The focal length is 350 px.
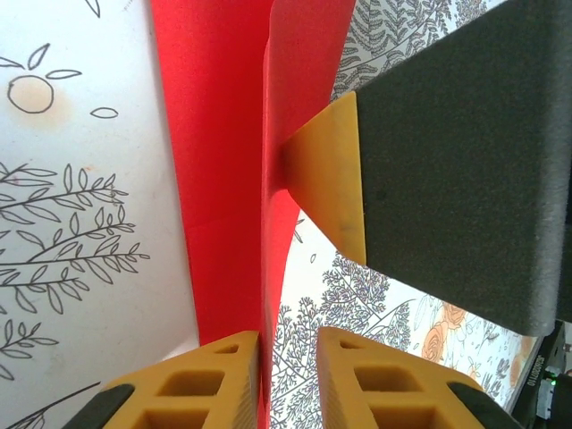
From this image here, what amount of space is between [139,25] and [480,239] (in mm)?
93

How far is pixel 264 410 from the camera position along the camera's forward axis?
0.315 ft

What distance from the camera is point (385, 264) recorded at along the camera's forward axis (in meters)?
0.07

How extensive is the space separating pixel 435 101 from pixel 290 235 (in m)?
0.07

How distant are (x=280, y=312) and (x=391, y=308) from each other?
0.242 ft

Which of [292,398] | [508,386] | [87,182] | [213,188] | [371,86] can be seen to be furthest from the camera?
[508,386]

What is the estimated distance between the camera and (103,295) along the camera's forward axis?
0.09 metres

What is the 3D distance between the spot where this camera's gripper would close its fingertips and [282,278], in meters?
0.03

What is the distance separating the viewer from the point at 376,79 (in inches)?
2.40

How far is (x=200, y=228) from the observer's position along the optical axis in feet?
0.34

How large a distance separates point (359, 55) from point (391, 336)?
13.3cm

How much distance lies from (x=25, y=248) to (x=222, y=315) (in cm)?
5.5

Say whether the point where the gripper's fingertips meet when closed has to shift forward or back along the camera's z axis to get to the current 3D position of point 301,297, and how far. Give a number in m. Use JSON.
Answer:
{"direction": "forward", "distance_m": 0.039}

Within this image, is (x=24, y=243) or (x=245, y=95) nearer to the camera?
(x=24, y=243)

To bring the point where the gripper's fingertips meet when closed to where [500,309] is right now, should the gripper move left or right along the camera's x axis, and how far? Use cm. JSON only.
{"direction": "right", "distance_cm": 3.4}

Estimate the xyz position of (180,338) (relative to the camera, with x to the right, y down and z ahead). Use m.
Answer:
(-0.029, 0.036, 0.101)

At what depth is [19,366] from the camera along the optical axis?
0.250ft

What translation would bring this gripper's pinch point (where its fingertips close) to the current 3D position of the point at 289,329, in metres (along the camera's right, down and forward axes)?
(0.001, 0.007, 0.035)

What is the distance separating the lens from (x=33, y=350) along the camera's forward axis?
78mm

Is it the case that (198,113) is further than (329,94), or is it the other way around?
(329,94)

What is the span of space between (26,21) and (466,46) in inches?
3.41

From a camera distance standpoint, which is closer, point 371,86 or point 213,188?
point 371,86

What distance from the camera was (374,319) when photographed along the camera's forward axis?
0.539 feet

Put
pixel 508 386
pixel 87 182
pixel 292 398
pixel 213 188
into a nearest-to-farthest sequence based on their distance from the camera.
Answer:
1. pixel 87 182
2. pixel 213 188
3. pixel 292 398
4. pixel 508 386

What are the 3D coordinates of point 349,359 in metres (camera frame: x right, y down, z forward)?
(0.014, 0.030, 0.072)

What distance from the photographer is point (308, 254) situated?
13.4 cm

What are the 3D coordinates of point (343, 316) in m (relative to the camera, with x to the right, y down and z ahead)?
(0.026, 0.043, 0.149)
